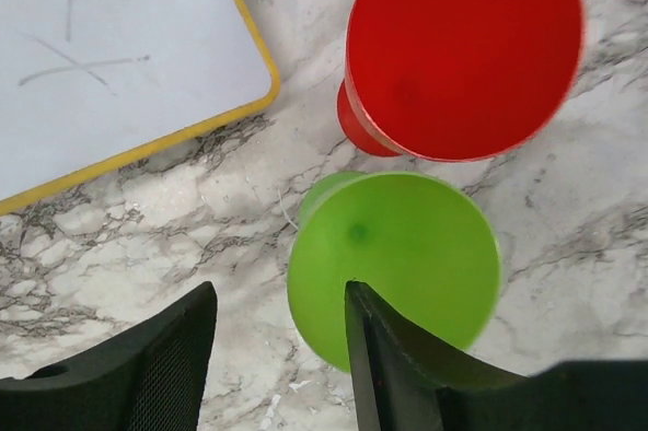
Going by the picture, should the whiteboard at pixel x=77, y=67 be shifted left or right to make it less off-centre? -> right
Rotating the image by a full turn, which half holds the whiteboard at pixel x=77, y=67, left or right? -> left
